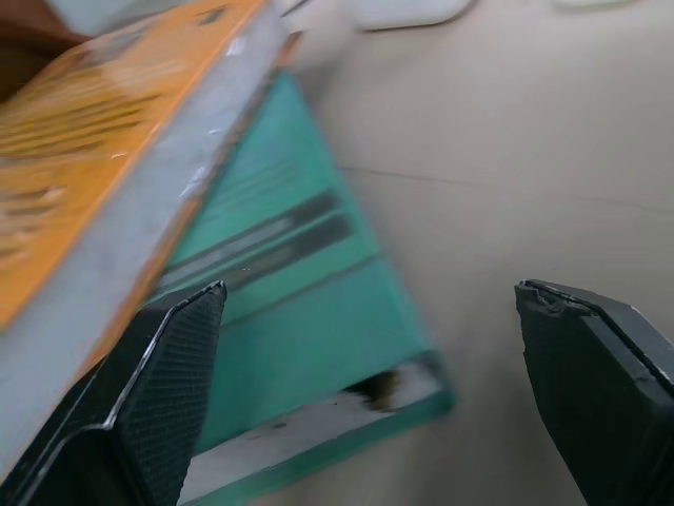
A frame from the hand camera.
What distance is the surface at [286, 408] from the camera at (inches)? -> Looks like 3.5 in.
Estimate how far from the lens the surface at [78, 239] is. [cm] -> The camera is 10.3 cm from the surface at [78, 239].
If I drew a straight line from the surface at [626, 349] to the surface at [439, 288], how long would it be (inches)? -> About 2.0 in, straight-line.
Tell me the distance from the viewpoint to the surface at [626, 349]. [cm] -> The depth is 6.5 cm.
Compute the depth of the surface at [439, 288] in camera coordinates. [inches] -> The depth is 4.4 in.
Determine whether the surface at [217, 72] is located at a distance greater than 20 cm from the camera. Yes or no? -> no
